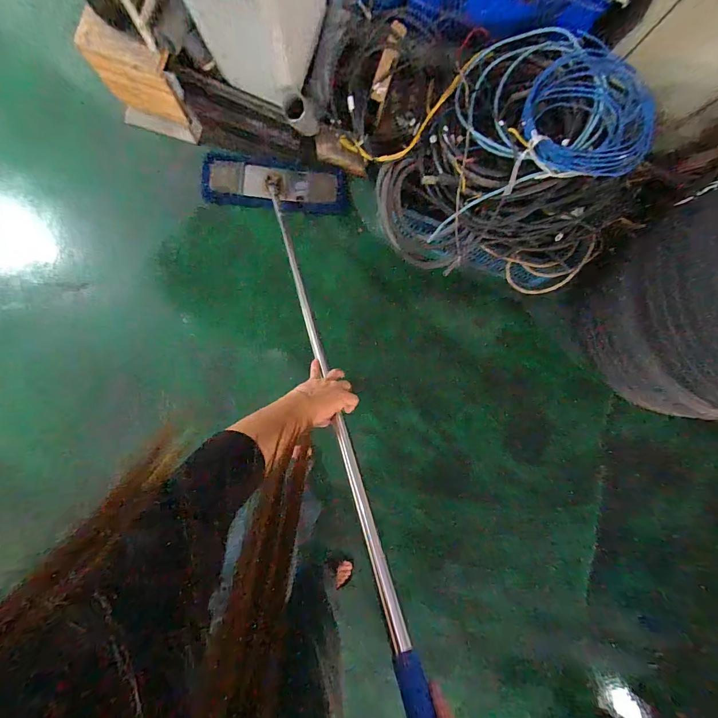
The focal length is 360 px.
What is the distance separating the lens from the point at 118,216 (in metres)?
1.17

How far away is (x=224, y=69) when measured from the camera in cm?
87.7

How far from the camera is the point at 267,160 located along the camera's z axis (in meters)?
1.13

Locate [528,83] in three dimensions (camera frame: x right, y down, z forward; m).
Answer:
(0.417, -0.675, 0.874)

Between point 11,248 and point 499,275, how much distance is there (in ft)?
5.72

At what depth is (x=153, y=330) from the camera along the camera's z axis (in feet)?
4.09

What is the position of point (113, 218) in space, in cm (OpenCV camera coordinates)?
(-80.5, -46.1, 116.9)

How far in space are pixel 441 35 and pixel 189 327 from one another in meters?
1.14

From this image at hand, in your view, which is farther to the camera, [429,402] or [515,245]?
[429,402]

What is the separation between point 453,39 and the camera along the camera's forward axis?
910 millimetres

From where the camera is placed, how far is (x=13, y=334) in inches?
43.52

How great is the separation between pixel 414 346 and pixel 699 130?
3.725ft

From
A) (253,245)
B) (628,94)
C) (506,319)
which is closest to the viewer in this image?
(628,94)

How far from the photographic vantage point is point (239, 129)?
108.9cm

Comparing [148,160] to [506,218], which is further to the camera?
[148,160]

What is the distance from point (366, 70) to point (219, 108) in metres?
0.46

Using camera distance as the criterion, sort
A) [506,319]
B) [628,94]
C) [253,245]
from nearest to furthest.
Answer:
[628,94], [506,319], [253,245]

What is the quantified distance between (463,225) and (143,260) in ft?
3.45

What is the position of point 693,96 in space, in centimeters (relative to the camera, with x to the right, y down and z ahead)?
(104.2, -81.9, 111.2)

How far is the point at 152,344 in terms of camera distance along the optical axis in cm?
124.8

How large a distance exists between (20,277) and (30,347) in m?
0.22

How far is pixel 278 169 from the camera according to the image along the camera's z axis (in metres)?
1.14
